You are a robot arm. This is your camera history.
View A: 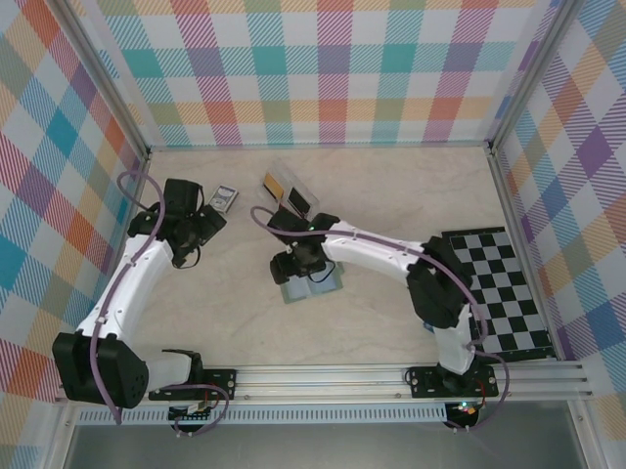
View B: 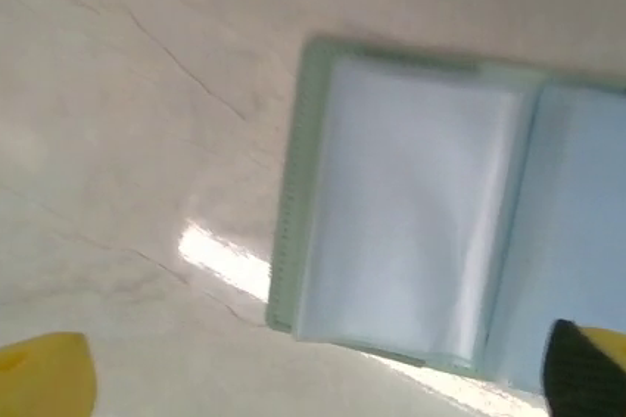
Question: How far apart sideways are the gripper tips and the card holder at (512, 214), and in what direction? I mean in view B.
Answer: Taken left-right from the claw, the card holder at (512, 214) is located 6.3 cm to the right.

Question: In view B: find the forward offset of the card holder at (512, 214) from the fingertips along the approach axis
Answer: For the fingertips to be even with the card holder at (512, 214), the arm must advance 9.2 cm.

